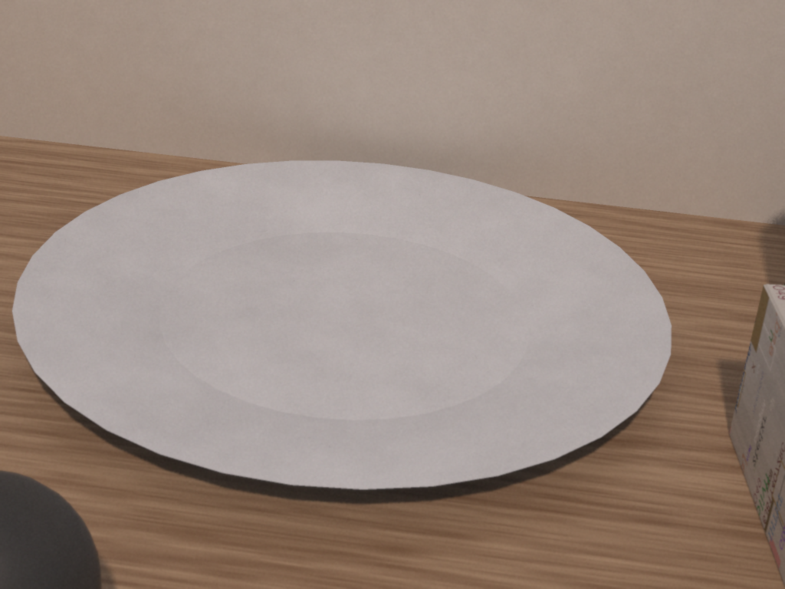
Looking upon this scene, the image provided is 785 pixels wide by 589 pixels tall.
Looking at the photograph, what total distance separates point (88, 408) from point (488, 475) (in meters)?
0.14

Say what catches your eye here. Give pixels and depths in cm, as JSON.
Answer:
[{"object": "plate", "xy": [342, 324], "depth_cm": 51.9}]

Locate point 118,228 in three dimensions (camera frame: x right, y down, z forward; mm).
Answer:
(-117, -28, 559)

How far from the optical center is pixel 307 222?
1.942 ft

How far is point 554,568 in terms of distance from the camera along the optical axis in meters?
0.41

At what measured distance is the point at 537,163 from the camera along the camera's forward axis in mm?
638

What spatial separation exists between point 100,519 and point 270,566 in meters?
0.06

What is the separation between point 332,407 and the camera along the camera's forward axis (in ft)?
1.53

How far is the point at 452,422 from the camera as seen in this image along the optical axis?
45.7 cm

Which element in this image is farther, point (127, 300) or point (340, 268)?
point (340, 268)

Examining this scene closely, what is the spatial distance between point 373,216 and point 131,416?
0.635ft

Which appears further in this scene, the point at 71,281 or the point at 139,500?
the point at 71,281

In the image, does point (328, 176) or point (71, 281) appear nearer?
point (71, 281)

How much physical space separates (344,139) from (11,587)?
1.211ft

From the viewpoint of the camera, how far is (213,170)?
612mm

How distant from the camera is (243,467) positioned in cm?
41.5

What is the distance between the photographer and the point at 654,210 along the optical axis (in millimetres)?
642

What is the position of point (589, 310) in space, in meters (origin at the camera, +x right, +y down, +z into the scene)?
(0.079, 0.006, 0.528)
